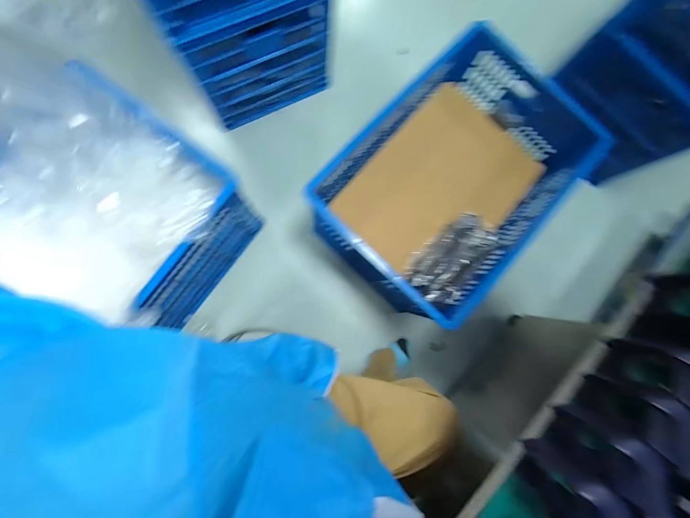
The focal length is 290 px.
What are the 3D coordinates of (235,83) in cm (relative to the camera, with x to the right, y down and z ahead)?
(-34.1, -54.5, 90.2)

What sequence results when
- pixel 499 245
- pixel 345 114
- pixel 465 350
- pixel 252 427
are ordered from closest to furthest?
pixel 252 427 → pixel 499 245 → pixel 465 350 → pixel 345 114

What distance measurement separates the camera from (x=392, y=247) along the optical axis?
0.820m

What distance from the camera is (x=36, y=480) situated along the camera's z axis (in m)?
0.111

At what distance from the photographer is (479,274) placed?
73.9 centimetres

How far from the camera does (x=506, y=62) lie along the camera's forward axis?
778mm

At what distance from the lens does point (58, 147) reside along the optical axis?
621 mm

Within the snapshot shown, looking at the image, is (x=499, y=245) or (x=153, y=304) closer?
(x=153, y=304)

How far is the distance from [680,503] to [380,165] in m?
0.736

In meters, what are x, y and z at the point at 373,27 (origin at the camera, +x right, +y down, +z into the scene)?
(0.114, -0.913, 1.142)

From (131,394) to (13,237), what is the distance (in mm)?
694

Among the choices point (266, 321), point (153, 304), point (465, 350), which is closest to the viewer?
point (153, 304)

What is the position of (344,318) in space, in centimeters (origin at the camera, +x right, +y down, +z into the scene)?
(-0.3, 22.9, 111.6)

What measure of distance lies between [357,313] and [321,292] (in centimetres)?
15.9

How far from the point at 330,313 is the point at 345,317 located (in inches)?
2.27

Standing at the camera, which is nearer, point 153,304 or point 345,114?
point 153,304

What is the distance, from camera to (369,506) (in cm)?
14.5

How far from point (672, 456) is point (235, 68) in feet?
3.660

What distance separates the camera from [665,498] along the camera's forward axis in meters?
0.235

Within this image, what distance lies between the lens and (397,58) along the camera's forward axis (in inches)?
46.20

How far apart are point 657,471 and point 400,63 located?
1.361 meters

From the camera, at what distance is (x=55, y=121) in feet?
2.032

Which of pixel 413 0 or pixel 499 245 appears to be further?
pixel 413 0
